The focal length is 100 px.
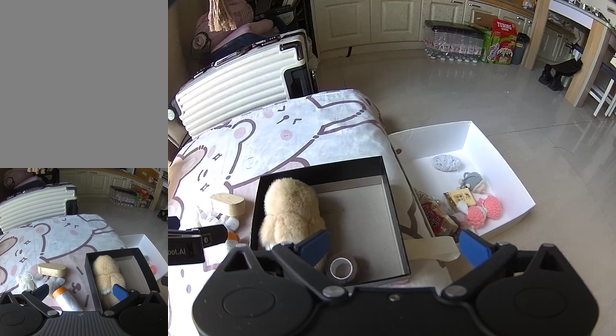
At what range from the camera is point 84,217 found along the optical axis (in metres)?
0.526

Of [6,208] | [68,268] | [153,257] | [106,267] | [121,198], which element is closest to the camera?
[106,267]

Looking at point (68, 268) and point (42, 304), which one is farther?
point (68, 268)

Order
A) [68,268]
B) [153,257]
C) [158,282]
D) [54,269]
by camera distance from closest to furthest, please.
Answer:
[54,269], [68,268], [158,282], [153,257]

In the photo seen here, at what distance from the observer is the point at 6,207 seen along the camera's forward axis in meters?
0.342

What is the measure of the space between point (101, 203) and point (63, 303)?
1.258 metres

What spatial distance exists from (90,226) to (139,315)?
0.460 m

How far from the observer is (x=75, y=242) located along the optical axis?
398 mm

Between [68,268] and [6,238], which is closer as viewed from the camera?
[68,268]

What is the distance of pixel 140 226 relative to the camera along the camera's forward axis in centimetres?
89.0

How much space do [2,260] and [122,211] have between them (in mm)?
1282

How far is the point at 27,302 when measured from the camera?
67mm

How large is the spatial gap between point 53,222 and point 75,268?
306mm

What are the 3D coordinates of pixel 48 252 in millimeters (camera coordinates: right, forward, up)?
(-138, 355, -1)

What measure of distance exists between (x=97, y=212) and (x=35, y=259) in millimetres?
862

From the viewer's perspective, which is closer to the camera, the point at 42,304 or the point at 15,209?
the point at 42,304

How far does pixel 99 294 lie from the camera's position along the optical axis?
0.720 ft

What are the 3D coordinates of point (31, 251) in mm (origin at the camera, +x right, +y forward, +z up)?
(-214, 356, 7)

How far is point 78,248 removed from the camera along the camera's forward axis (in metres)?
0.374

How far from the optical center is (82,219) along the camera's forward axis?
0.513 meters

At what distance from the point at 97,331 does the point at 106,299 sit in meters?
0.195

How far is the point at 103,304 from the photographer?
214mm

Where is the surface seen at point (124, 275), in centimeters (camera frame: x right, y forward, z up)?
(14.3, 31.0, -7.8)
